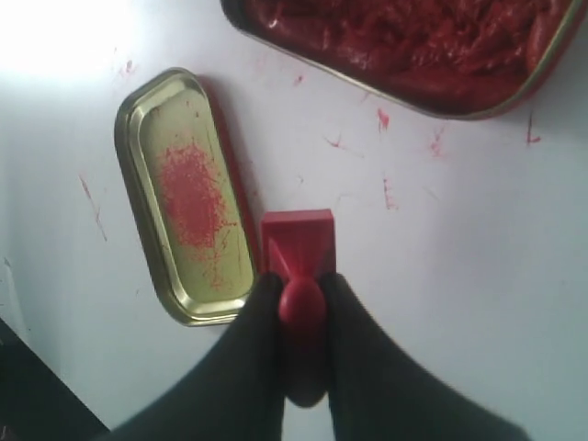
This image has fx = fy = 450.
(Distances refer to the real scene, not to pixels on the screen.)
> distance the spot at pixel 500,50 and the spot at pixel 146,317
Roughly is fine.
~25 cm
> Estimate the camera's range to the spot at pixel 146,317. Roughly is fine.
~29 cm
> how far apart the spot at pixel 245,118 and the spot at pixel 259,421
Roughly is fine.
~16 cm
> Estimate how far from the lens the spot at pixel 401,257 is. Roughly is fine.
~17 cm
